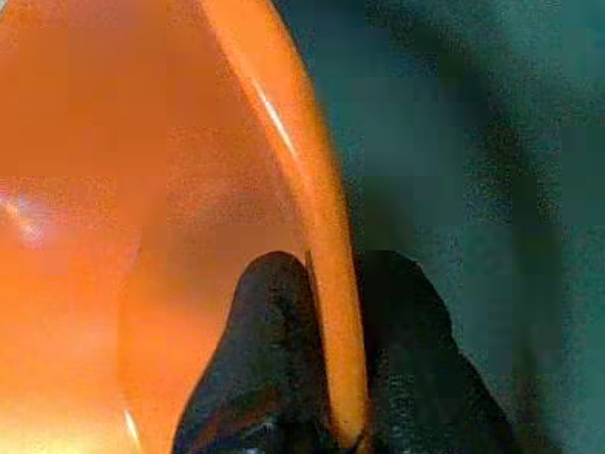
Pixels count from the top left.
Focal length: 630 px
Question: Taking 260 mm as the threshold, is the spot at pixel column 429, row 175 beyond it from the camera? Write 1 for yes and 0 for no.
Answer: 0

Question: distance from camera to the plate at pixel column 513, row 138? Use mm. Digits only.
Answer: 107

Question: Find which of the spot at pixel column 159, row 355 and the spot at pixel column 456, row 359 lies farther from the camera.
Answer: spot at pixel column 159, row 355

